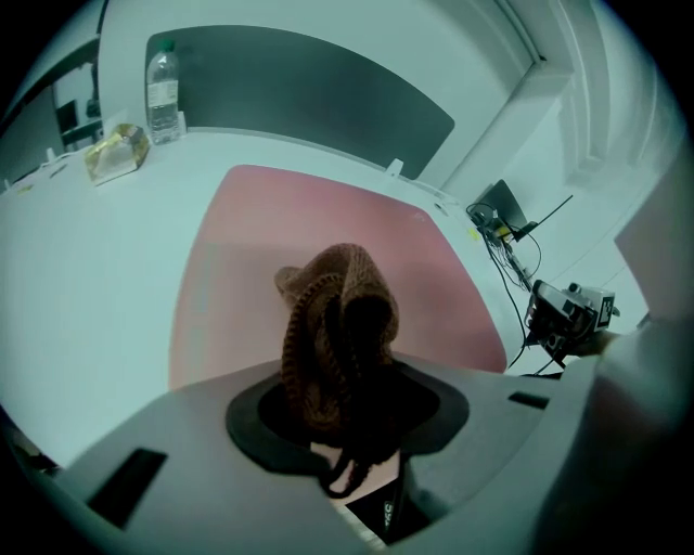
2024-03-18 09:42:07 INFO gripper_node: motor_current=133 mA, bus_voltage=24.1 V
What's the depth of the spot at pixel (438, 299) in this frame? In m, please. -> Around 0.215 m.
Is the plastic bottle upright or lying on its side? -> Upright
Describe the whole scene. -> A gripper is at a white table with a pink mat on it, and a brown knitted item is bunched up at the gripper. A clear plastic bottle and a yellowish, shiny package stand toward the back left. On the right there are cables and some dark electronic equipment.
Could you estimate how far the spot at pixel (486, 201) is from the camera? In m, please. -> Roughly 0.628 m from the viewpoint.
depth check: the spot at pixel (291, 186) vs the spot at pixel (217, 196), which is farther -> The spot at pixel (291, 186) is further.
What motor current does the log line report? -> The log line reports a motor current of 133 mA.
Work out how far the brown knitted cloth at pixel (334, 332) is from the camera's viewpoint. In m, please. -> About 0.075 m.
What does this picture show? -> A fisheye view from a gripper shows a brown knitted item bunched up in front of a pink mat on a white table.
